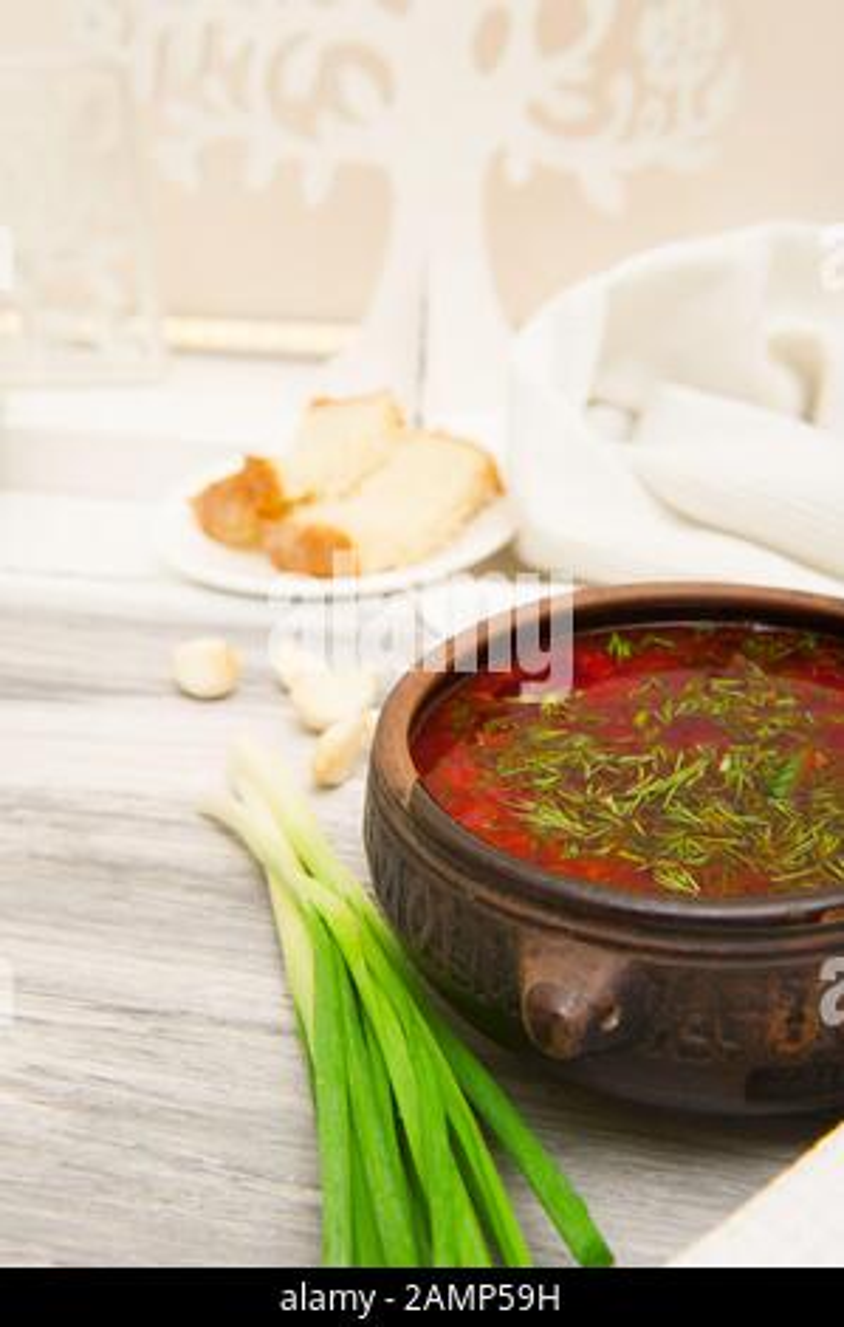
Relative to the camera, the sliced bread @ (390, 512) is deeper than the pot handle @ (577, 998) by 393 millimeters.
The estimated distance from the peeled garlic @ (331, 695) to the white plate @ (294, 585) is 125 millimeters.
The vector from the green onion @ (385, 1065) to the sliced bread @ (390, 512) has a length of 403 millimeters.
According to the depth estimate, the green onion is 811 millimeters from the camera.
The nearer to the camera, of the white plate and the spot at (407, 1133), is the spot at (407, 1133).
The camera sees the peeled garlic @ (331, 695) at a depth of 1014 millimeters.
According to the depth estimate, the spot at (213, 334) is 1422 millimeters from the camera.
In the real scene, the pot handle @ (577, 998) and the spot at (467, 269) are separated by 591 millimeters, point to point.
